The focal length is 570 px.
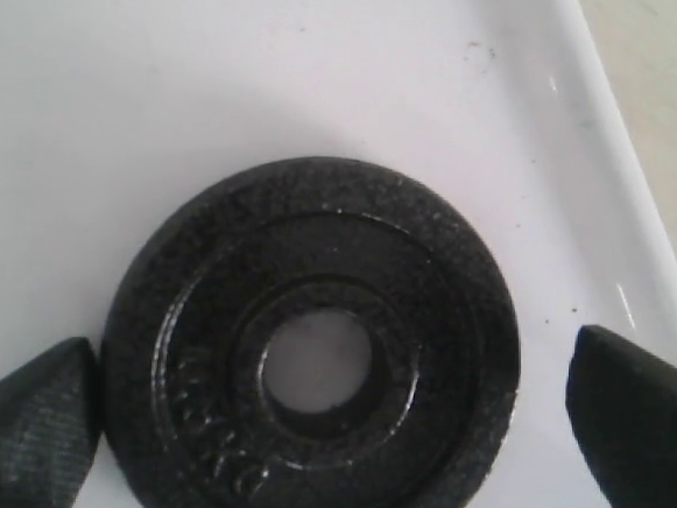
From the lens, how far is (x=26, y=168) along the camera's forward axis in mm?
122

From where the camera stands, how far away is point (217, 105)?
0.419 ft

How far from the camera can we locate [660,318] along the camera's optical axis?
0.498ft

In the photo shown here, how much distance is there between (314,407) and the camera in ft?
0.455

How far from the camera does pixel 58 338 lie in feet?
0.416

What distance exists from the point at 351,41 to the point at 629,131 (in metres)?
0.077

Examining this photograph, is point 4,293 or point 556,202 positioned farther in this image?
point 556,202

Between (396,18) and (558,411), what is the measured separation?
0.353 feet

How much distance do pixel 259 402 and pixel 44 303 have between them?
5.1 cm

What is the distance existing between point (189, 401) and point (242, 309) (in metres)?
0.022

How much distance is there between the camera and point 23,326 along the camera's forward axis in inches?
4.92

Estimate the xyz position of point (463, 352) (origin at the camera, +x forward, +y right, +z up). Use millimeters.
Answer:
(139, 30, -23)

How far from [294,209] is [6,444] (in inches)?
2.67

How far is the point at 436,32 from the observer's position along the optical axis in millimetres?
137

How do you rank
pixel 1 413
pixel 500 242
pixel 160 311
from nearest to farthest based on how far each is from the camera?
1. pixel 1 413
2. pixel 160 311
3. pixel 500 242

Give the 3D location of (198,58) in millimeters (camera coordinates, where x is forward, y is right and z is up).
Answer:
(126, -31, 44)

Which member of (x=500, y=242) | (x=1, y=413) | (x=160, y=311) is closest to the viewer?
(x=1, y=413)

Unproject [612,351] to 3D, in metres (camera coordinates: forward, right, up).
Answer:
(0.104, 0.048, -0.017)

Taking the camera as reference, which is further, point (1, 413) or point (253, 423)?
point (253, 423)

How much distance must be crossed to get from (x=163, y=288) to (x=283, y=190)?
0.033 m

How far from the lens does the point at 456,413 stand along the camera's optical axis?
139mm

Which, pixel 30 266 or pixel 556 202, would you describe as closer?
pixel 30 266

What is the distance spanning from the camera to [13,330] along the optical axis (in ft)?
0.409
